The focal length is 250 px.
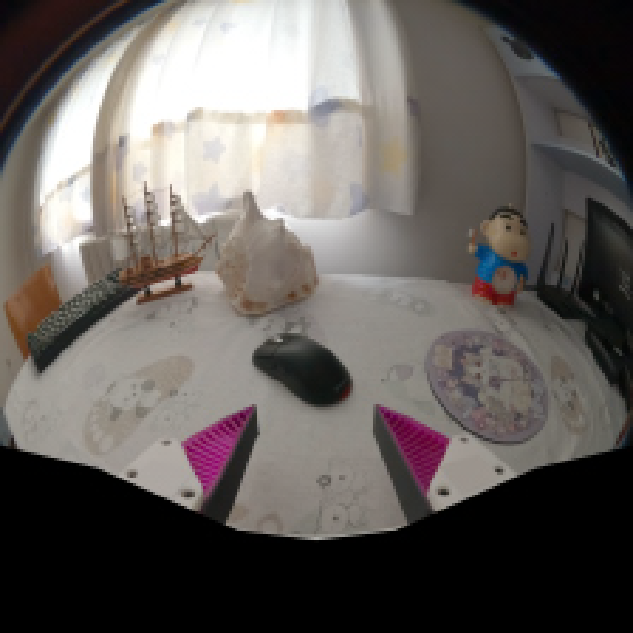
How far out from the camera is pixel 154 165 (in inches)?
20.46

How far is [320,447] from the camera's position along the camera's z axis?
0.673ft

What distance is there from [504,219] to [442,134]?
387 mm

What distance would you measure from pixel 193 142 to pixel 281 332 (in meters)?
0.602

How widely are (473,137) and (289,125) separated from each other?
0.575 metres

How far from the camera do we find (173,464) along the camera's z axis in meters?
0.074

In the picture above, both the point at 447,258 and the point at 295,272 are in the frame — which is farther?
the point at 447,258

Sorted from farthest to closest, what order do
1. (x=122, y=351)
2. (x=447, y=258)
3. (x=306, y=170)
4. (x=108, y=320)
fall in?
(x=447, y=258)
(x=306, y=170)
(x=108, y=320)
(x=122, y=351)

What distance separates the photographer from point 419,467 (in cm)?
8.2

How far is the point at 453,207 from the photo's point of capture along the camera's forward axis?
633 mm

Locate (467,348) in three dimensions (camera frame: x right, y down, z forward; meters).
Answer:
(0.231, 0.051, 0.325)

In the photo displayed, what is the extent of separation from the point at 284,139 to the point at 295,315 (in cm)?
46.2

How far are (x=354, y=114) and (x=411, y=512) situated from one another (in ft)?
2.260

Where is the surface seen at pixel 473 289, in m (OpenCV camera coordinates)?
(0.363, -0.060, 0.489)

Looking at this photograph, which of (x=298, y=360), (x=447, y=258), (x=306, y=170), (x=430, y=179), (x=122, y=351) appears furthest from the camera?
(x=447, y=258)

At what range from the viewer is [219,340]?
13.12 inches

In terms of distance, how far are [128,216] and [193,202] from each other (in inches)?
12.13

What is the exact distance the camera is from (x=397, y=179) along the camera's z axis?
0.572m

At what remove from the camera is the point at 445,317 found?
15.77 inches

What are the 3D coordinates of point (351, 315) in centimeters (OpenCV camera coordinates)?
(5.8, -0.1, 40.5)

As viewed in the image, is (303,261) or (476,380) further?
(303,261)

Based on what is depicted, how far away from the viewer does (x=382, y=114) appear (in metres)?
0.500

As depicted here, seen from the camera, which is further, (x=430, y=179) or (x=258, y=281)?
(x=430, y=179)
